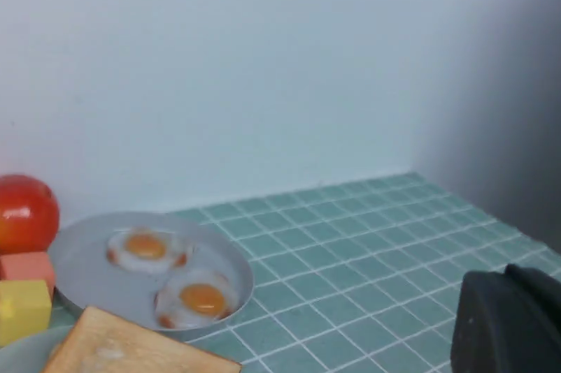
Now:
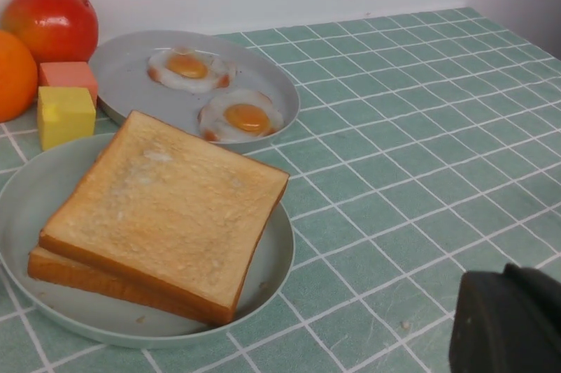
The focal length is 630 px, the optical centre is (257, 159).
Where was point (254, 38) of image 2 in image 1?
[212, 212]
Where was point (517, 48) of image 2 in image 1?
[461, 212]
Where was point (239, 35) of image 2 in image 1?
[197, 210]
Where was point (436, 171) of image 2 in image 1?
[389, 346]
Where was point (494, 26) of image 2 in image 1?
[438, 191]
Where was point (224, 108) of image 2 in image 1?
[181, 289]
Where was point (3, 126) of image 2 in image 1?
out of view
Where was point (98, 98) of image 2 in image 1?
[54, 289]
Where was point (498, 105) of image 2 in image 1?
[445, 272]
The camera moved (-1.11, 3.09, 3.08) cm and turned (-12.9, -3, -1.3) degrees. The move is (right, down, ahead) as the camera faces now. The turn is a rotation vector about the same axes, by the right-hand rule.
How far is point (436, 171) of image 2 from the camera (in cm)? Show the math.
In image 1: (389, 346)
Lens distortion: small
Corrected for the turn = (389, 346) rotated by (12.9, 3, 1.3) degrees = (415, 203)
Parallax in y = 203 - 171 = 32 px
Pixels from centre = 203 - 159 = 44 px
Depth = (focal length * move down - pixels from centre * move ahead) / parallax = (630 * 3.09 - 44 * 3.08) / 32 = (1946.7 - 135.52) / 32 = 1811.18 / 32 = 56.6 cm
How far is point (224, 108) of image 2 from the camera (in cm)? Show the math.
In image 1: (181, 289)
Lens distortion: small
Corrected for the turn = (181, 289) rotated by (12.9, 3, 1.3) degrees = (214, 144)
Parallax in y = 144 - 108 = 36 px
Pixels from centre = 144 - 159 = -15 px
Depth = (focal length * move down - pixels from centre * move ahead) / parallax = (630 * 3.09 - (-15) * 3.08) / 36 = (1946.7 - (-46.2)) / 36 = 1992.9 / 36 = 55.4 cm
